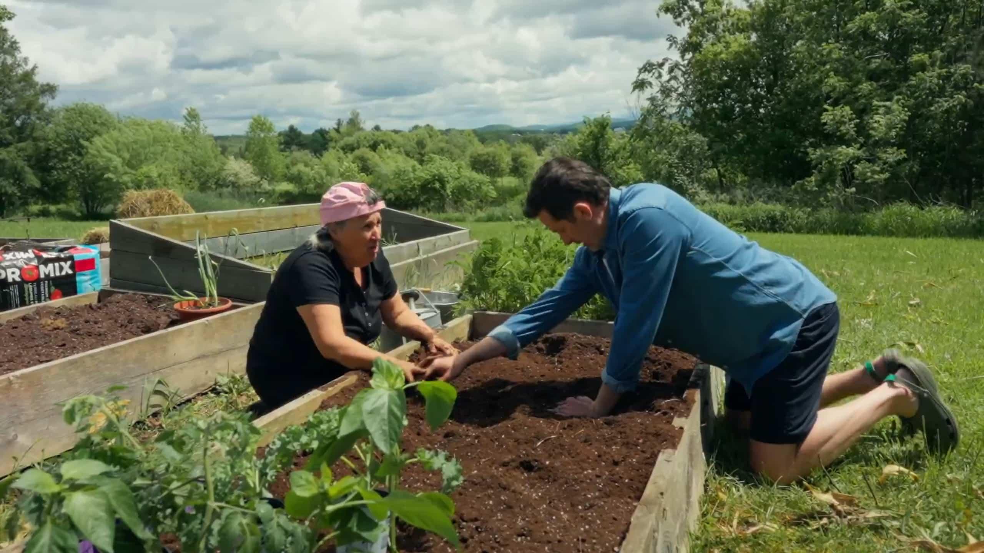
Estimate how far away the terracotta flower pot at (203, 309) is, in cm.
507.4
